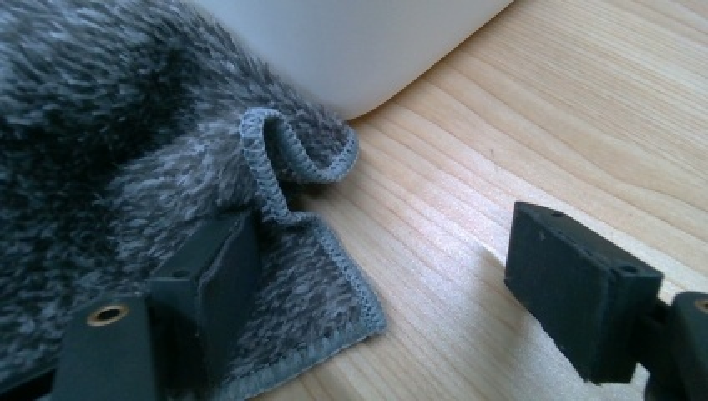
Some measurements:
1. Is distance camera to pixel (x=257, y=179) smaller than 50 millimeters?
nope
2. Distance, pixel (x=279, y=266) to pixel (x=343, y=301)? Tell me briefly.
Close to 19 millimeters.
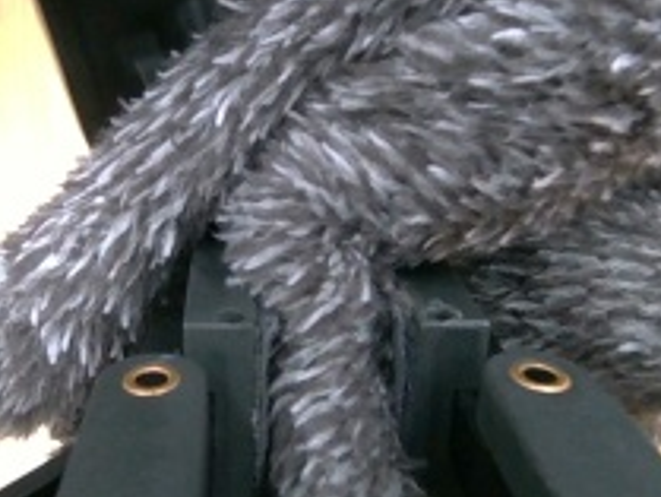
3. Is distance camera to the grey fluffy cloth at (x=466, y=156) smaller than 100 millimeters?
yep
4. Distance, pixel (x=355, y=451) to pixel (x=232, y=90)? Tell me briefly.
Close to 43 millimeters.
